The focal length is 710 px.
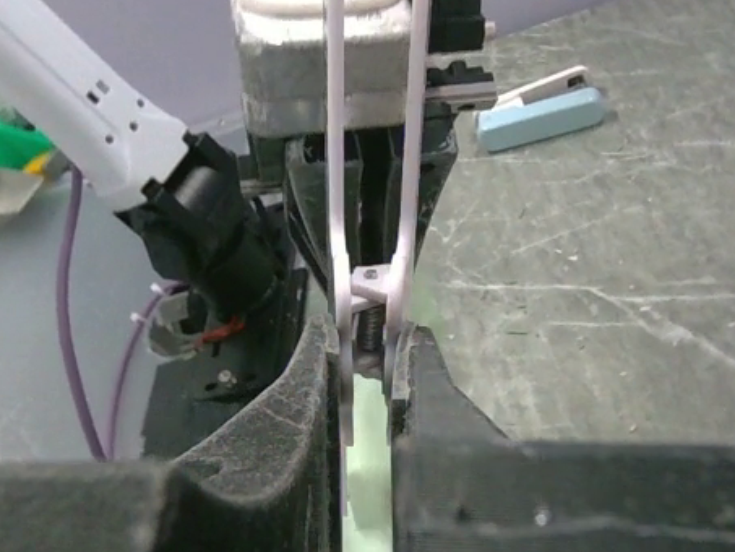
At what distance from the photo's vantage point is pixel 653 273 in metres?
0.456

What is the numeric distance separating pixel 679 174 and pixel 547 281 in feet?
0.419

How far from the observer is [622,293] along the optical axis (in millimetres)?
456

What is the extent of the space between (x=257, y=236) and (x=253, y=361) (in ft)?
0.334

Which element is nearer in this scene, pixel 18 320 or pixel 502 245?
pixel 502 245

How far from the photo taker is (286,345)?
549 millimetres

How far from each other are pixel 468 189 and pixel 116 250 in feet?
1.223

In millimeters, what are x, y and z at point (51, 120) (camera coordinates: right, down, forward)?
(-195, -96, 442)

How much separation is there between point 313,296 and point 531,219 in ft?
0.606

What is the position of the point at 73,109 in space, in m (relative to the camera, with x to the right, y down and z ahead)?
(-0.179, -0.102, 0.438)

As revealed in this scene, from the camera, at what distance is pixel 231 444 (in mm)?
88

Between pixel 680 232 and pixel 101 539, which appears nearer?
pixel 101 539

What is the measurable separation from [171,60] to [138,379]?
360 millimetres

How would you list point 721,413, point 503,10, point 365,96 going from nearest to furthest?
point 365,96
point 721,413
point 503,10

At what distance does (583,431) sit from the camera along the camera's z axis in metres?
0.409

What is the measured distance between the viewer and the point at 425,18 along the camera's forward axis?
140 millimetres

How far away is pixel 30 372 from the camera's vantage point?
660 millimetres

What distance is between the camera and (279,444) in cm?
8.5

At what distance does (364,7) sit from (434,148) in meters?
0.074

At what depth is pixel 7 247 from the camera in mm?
831

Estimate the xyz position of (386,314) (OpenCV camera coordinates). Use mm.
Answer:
(4, 7, 138)

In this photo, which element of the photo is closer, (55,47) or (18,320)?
(55,47)

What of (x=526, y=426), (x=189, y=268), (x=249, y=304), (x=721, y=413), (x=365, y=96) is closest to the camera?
(x=365, y=96)
